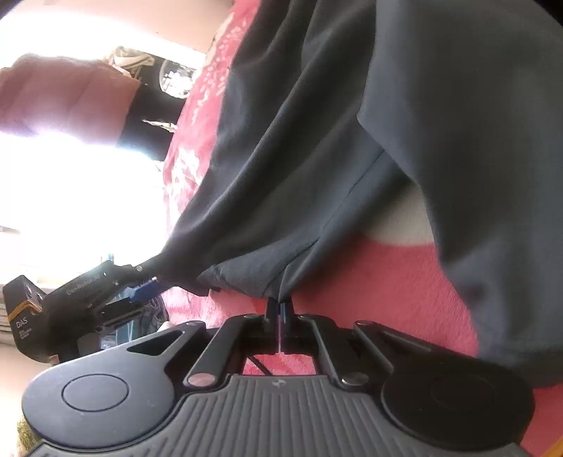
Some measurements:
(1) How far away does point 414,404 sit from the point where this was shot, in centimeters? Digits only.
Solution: 4.4
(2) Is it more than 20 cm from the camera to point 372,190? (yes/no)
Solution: No
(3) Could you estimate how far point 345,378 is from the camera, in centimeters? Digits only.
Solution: 5.5
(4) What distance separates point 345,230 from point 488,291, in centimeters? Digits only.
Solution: 7.7
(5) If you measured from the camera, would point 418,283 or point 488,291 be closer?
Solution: point 488,291
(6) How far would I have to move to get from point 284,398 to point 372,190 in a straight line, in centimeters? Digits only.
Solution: 10.1
